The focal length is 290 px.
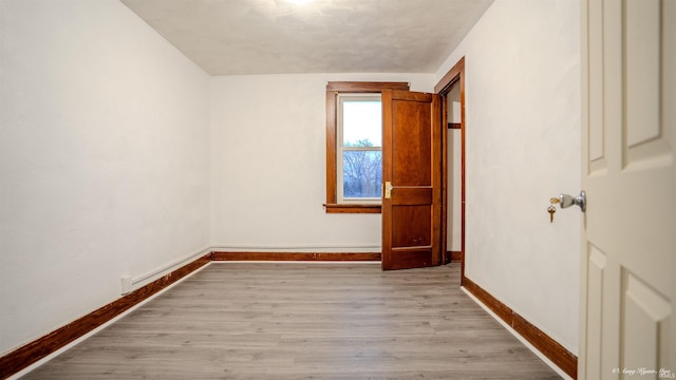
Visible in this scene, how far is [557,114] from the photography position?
162cm

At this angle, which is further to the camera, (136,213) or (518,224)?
(136,213)

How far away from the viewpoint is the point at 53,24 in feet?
5.68

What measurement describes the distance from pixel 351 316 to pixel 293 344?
1.81 feet

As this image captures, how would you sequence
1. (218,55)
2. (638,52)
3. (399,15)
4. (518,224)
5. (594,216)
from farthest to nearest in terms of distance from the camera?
(218,55), (399,15), (518,224), (594,216), (638,52)

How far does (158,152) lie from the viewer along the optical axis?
2770 millimetres

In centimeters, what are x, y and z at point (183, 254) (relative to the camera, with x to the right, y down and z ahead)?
(-171, 72, 319)

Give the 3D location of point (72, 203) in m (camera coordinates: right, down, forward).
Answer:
(-1.72, 0.09, 1.86)

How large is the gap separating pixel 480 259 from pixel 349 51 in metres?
2.46

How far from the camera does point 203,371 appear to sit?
156 cm

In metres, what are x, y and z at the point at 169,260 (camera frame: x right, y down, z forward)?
(-1.70, 0.71, 2.91)

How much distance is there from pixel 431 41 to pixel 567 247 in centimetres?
227

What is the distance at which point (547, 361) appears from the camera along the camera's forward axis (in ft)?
5.38

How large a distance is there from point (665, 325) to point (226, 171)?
3.93 meters

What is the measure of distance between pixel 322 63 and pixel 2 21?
2591mm

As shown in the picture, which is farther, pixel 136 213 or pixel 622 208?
pixel 136 213

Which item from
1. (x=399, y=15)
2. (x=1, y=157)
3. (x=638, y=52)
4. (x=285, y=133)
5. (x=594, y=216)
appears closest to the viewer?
(x=638, y=52)

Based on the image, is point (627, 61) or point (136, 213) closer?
point (627, 61)

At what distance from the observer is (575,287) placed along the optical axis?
1.49m

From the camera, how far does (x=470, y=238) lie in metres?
2.74

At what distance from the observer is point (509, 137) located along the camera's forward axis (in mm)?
2088

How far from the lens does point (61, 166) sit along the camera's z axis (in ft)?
5.89

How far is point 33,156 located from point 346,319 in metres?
2.19
